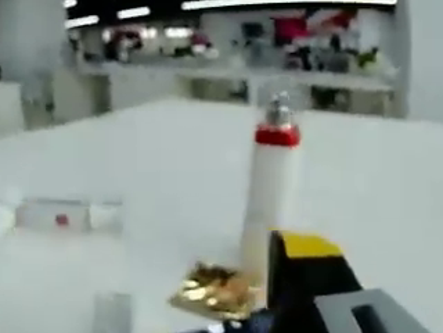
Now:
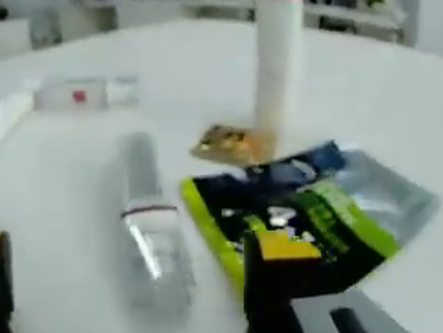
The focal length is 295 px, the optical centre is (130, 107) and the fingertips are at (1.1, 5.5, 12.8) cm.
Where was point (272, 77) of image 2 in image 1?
[261, 218]
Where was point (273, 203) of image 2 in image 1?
out of view
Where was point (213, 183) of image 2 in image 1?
out of view
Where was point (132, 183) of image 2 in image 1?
out of view
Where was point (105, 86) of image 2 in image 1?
[89, 208]
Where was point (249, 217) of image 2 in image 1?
out of view
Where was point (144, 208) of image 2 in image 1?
out of view
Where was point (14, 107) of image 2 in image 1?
out of view
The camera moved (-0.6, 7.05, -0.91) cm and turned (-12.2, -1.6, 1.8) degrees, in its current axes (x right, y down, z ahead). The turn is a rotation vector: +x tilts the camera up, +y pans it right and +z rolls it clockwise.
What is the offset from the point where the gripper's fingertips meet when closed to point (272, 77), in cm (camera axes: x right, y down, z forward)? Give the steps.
Same point in image 1: (261, 218)
Lens distortion: too large to triangulate
Depth by eye ≈ 23.1 cm
Right of the camera ≈ 12.1 cm
Down from the camera ≈ -2.6 cm
Offset = (right, down, depth) − fingertips = (12.1, -2.6, 23.1) − (1.1, 5.5, 12.8) = (11.0, -8.1, 10.3) cm
Between the fingers? no
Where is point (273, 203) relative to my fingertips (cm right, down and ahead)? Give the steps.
Same point in image 1: out of view, so can't triangulate
Depth by eye ≈ 15.8 cm
Right of the camera ≈ 8.7 cm
Down from the camera ≈ 5.8 cm
Offset = (right, down, depth) − fingertips = (8.7, 5.8, 15.8) − (1.1, 5.5, 12.8) = (7.6, 0.3, 3.0) cm
Between the fingers? no
